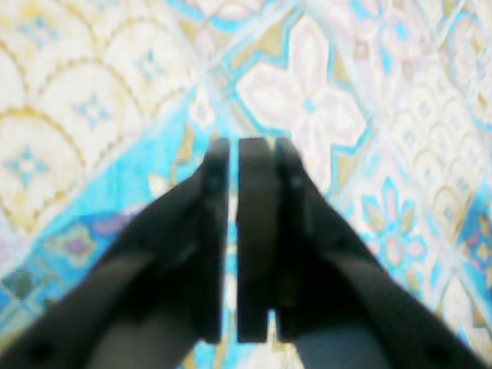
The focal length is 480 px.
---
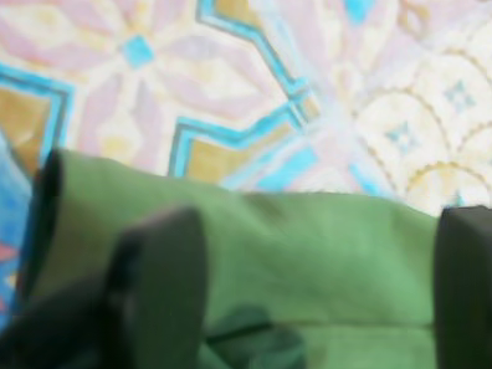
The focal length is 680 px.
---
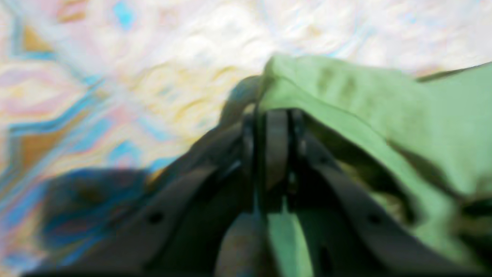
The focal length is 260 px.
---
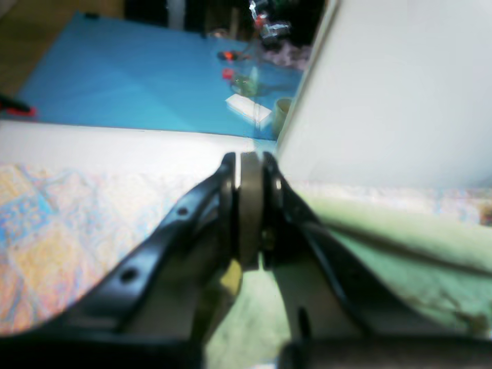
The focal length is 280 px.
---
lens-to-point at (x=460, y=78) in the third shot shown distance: 0.232 meters.
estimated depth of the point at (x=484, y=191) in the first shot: 0.330 meters.
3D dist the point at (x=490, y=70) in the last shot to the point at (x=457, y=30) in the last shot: 0.130 meters.
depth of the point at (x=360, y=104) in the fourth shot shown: 0.546 meters.
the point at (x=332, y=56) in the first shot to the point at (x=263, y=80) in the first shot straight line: 0.054 meters.
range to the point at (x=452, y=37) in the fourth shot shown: 0.464 meters.
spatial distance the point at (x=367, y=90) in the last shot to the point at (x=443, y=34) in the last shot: 0.140 meters.
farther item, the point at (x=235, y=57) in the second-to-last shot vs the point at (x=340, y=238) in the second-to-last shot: The point at (x=235, y=57) in the second-to-last shot.
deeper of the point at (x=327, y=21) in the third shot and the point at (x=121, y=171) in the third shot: The point at (x=327, y=21) in the third shot.
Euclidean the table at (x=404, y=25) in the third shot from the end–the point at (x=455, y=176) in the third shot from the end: 0.052 meters.
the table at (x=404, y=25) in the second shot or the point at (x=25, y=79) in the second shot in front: The point at (x=25, y=79) in the second shot.
